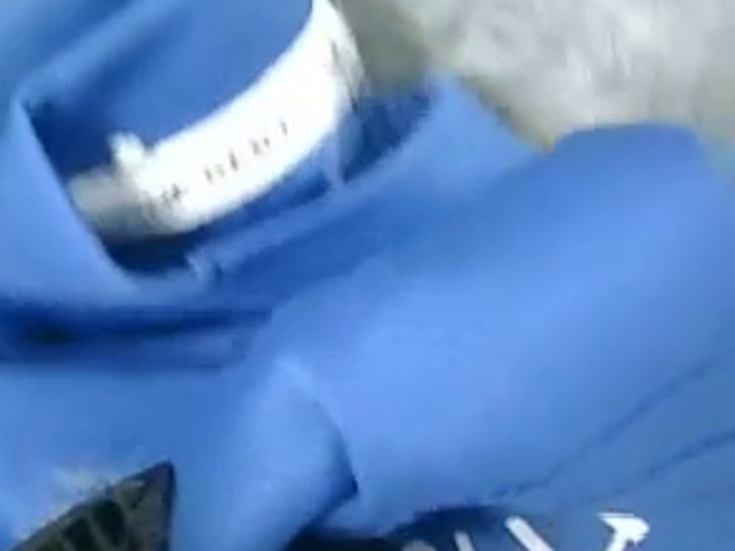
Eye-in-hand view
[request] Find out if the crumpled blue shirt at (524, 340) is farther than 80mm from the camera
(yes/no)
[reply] Yes
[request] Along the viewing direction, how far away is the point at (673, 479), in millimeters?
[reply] That's 118mm.
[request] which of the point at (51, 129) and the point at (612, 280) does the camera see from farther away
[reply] It's the point at (51, 129).
